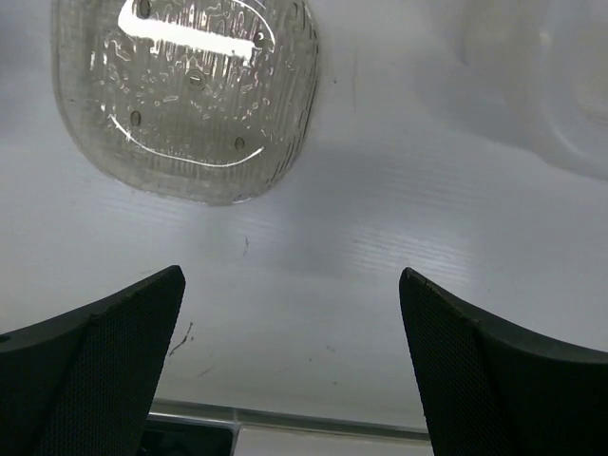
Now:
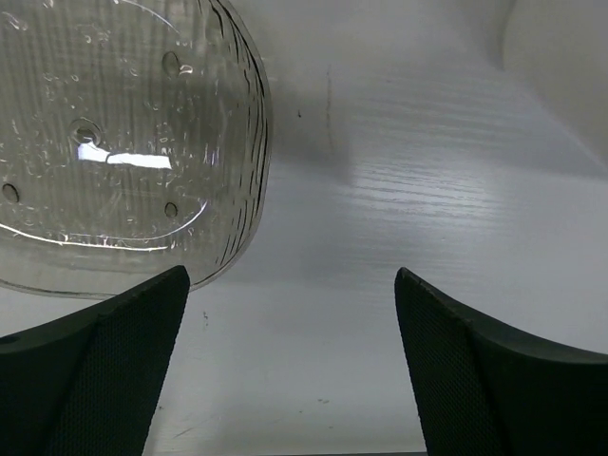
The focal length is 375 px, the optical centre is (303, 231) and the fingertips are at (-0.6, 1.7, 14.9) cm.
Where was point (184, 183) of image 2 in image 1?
[252, 125]
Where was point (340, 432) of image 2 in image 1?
[343, 391]
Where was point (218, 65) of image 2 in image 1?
[289, 39]
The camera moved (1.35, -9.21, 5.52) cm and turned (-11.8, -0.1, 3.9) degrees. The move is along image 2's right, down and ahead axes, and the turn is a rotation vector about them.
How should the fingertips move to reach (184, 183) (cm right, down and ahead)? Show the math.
In image 1: (252, 125)
Lens distortion: small
Corrected for the turn = (252, 125) rotated by (11.8, 0.1, -3.9) degrees = (238, 39)
Shift in y = 39 − 183 = -144 px
Pixels from centre = 39 − 231 = -192 px
Depth = (focal length × move down − pixels from centre × move ahead) ÷ shift = (375 × (-9.21) − (-192) × 5.52) ÷ (-144) = (-3453.75 − (-1059.84)) ÷ (-144) = -2393.91 ÷ (-144) = 16.6 cm
Right of the camera = (x − centre x) × depth ÷ focal length = (184 − 303) × 16.6 ÷ 375 = -5.3 cm
Down from the camera = (y − centre y) × depth ÷ focal length = (183 − 231) × 16.6 ÷ 375 = -2.1 cm
Offset = (right, down, depth) − fingertips = (-5.3, -2.1, 16.6) − (-0.6, 1.7, 14.9) = (-4.7, -3.8, 1.7) cm
If I closed now, would that point be between the fingertips? no
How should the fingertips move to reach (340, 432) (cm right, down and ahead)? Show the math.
In image 1: (343, 391)
Lens distortion: small
Corrected for the turn = (343, 391) rotated by (11.8, 0.1, -3.9) degrees = (349, 303)
Shift in y = 303 − 432 = -129 px
Pixels from centre = 303 − 231 = 72 px
Depth = (focal length × move down − pixels from centre × move ahead) ÷ shift = (375 × (-9.21) − 72 × 5.52) ÷ (-129) = (-3453.75 − 397.44) ÷ (-129) = -3851.19 ÷ (-129) = 29.9 cm
Right of the camera ≈ 2.9 cm
Down from the camera ≈ 16.3 cm
Offset = (right, down, depth) − fingertips = (2.9, 16.3, 29.9) − (-0.6, 1.7, 14.9) = (3.5, 14.6, 15.0) cm
If I closed now, would that point be between the fingertips? no
